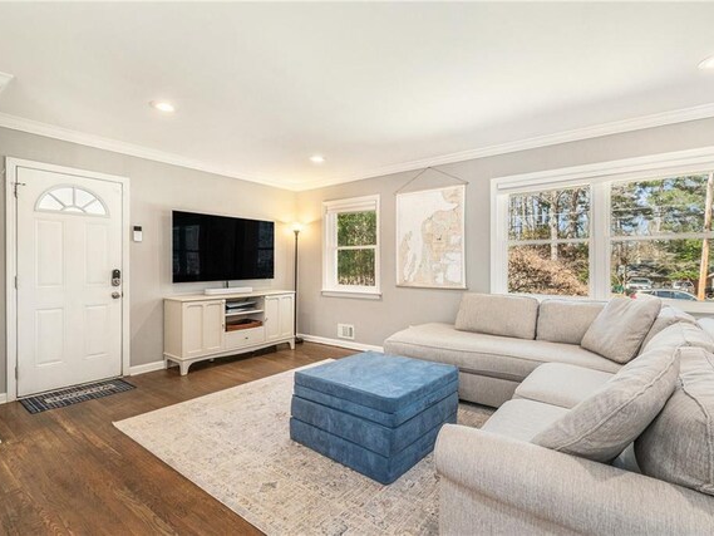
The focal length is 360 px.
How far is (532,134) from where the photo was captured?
11.7 feet

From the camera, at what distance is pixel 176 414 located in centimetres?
291

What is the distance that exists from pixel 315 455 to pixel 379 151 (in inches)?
122

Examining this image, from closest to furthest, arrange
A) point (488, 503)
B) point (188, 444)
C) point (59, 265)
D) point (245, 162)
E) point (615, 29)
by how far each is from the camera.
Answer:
point (488, 503), point (615, 29), point (188, 444), point (59, 265), point (245, 162)

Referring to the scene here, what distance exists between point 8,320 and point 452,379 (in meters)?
3.75

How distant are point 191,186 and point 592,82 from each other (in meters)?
4.19

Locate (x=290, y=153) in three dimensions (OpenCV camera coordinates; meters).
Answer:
(-0.76, -1.30, 4.17)

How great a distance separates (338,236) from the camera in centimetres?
539

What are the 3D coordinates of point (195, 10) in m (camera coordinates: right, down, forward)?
(-0.82, -1.31, 1.86)

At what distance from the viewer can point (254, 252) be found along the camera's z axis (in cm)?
508

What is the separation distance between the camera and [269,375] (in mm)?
3922

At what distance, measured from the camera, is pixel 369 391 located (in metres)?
2.10

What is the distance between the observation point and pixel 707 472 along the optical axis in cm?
88

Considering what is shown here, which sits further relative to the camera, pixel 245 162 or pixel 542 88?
pixel 245 162

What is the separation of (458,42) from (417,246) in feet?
8.52

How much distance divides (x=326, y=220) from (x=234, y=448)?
3.60 m

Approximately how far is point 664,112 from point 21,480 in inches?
203

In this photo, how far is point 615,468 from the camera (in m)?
1.01

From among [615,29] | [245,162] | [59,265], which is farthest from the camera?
[245,162]

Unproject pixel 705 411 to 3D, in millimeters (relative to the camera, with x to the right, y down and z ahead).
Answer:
(899, 368, 925)

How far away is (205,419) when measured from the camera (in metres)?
2.81

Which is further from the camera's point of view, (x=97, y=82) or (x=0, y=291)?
(x=0, y=291)

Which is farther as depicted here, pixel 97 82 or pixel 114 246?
pixel 114 246
